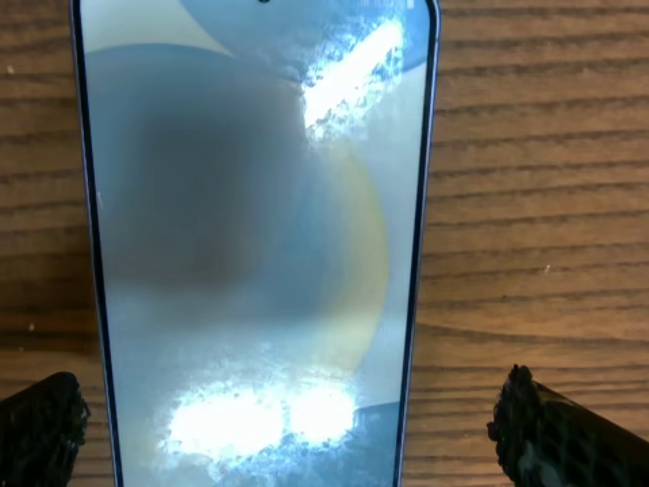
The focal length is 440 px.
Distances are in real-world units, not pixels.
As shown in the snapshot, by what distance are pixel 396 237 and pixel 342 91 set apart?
0.036 m

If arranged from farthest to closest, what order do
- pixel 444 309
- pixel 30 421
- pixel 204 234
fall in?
1. pixel 444 309
2. pixel 204 234
3. pixel 30 421

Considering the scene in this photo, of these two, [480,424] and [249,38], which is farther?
[480,424]

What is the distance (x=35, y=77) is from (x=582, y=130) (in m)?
0.132

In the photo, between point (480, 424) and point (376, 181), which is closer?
point (376, 181)

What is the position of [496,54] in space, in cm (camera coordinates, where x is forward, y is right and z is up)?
(10.9, 4.2, 4.6)

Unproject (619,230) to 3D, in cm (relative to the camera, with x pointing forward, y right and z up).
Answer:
(12.7, 8.2, 0.4)

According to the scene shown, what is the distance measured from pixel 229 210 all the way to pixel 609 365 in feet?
0.404

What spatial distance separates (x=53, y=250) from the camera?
98 millimetres

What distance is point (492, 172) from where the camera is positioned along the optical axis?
4.54 inches

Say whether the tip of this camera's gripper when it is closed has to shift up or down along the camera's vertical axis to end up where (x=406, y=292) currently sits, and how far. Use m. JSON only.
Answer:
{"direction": "up", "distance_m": 0.022}

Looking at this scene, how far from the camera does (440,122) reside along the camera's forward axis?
10.9cm

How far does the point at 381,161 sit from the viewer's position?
10.2cm

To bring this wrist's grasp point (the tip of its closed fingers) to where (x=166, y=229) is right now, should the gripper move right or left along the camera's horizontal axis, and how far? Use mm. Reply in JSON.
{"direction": "left", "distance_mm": 29}

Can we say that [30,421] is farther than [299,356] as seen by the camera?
No

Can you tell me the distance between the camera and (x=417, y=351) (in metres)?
0.123

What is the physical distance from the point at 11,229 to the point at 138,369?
0.044m

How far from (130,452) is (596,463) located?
3.99 inches

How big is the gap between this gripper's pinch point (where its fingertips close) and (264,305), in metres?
0.023

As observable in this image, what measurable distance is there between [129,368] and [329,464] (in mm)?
59

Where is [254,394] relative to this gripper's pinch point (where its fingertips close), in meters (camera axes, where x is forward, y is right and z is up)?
(0.015, -0.011, -0.004)

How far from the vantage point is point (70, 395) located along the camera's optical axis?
8.8 centimetres

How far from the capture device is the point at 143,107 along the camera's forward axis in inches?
3.54

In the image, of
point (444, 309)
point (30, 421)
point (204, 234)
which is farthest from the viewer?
point (444, 309)

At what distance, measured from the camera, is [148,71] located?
88 millimetres

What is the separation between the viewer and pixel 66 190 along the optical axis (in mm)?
96

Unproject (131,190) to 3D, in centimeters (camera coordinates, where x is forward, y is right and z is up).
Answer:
(9.4, -4.2, 1.2)
